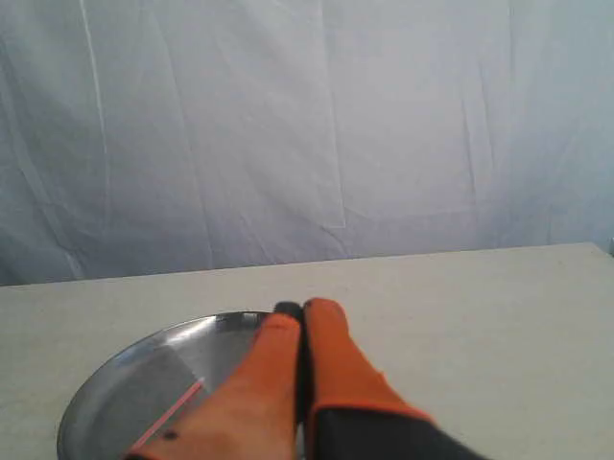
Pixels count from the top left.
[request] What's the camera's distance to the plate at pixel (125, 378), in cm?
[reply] 49.3cm
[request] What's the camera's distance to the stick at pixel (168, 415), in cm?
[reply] 43.7cm
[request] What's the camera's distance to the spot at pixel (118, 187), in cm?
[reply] 83.4cm
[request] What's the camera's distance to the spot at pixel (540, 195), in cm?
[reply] 76.3cm
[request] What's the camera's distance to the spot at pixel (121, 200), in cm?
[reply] 84.4cm
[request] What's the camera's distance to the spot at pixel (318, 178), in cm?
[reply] 78.5cm
